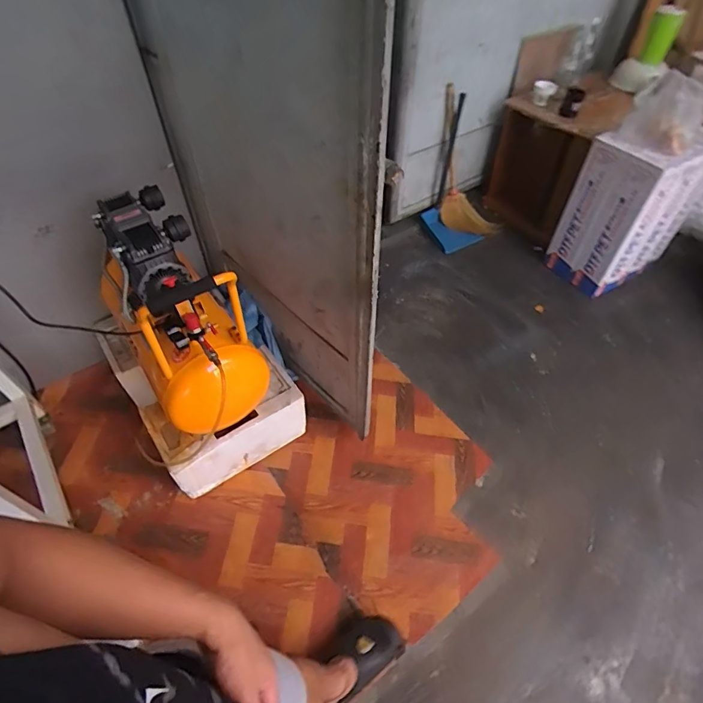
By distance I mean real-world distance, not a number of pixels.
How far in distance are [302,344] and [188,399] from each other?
491 mm

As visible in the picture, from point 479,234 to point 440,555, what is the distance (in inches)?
72.67

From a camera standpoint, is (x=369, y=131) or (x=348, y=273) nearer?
(x=369, y=131)

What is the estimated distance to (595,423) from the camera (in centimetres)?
170.8

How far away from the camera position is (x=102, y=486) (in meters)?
1.534

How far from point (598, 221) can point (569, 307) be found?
0.407m

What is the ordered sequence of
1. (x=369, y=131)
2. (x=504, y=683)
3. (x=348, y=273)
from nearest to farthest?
(x=369, y=131) → (x=348, y=273) → (x=504, y=683)

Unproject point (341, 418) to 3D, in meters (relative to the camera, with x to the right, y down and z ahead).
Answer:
(-0.040, 0.257, 1.667)

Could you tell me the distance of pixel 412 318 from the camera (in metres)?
2.102

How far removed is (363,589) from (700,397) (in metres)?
1.605

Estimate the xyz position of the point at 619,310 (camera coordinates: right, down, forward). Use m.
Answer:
(1.318, -0.202, 2.153)

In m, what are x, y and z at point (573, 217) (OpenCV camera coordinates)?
(1.070, -0.647, 2.116)

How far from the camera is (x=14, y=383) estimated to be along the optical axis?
147.5 centimetres

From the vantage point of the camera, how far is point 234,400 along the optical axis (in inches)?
51.66

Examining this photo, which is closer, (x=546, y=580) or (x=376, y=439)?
(x=546, y=580)

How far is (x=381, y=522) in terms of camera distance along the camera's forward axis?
4.709 ft

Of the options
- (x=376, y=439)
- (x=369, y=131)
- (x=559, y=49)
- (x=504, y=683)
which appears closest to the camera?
(x=369, y=131)

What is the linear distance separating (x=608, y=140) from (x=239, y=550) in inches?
84.59

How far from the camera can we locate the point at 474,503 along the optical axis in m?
1.485

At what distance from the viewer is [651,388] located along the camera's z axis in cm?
184.7

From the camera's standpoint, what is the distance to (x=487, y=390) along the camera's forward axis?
1.840 m

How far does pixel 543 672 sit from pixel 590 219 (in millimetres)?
1816
